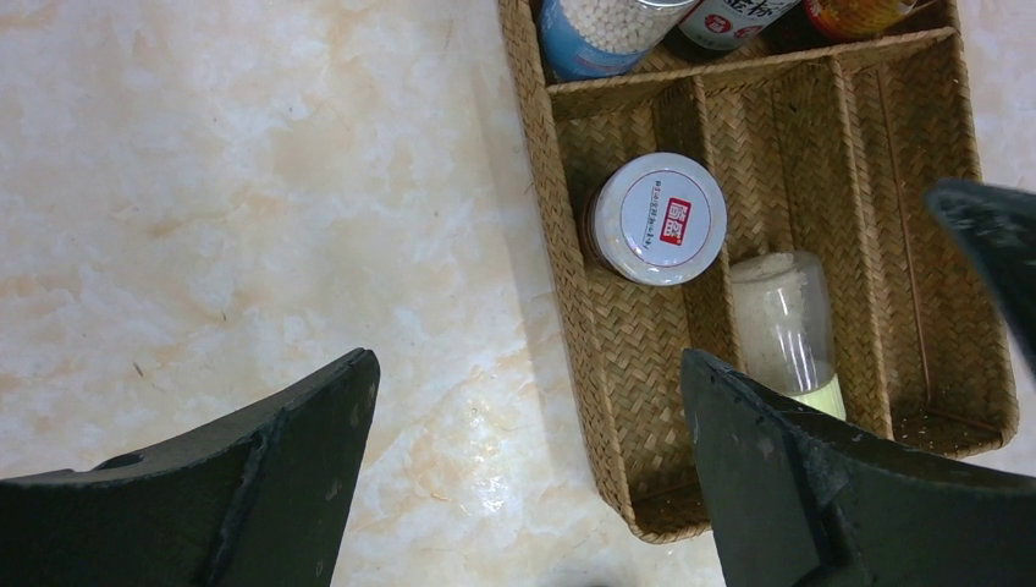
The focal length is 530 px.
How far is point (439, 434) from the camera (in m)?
0.330
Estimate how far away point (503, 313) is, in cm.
33.3
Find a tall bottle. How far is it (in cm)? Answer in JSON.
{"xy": [703, 27], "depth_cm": 29.7}
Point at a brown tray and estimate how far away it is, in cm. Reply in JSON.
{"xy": [825, 131], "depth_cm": 31.0}
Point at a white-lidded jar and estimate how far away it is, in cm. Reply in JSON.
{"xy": [652, 225], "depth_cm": 24.2}
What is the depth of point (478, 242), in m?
0.328
